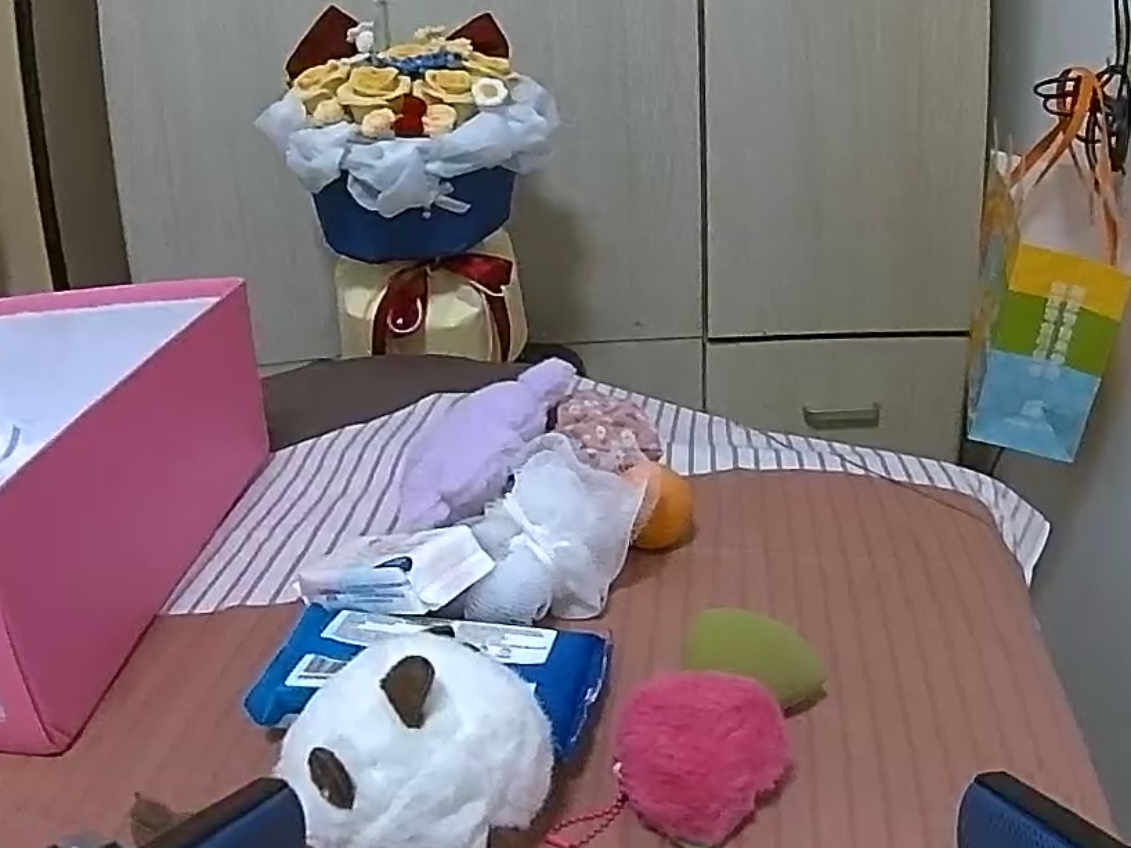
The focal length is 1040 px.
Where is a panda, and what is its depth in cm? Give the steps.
Position in the image: (415, 768)
Opposite edges: (325, 683), (488, 843)
Span in the image = √((488 - 325)² + (843 - 683)²) = 228 px
Physical span ≈ 6.7 cm
Distance = focal length · physical span / span in the image = 1040 · 6.7 / 228 = 30.6 cm
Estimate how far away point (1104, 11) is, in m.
0.82
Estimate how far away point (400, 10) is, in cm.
101.8
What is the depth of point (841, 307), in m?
1.23
